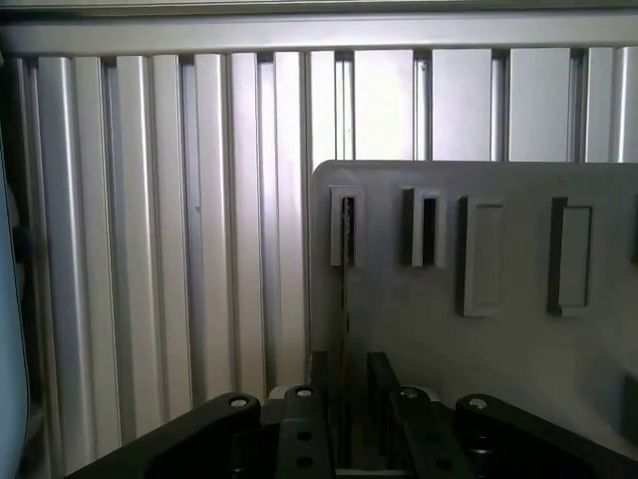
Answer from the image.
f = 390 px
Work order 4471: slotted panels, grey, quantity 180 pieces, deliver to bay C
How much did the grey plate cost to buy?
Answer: The photo can't tell me that.
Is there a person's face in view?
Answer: No, there isn't.
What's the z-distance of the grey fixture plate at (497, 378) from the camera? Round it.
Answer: 20 centimeters
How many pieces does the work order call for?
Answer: 180 pieces
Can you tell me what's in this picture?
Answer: A black gripper reaches toward a grey plate with raised rectangular slots, set against a ribbed metallic surface.
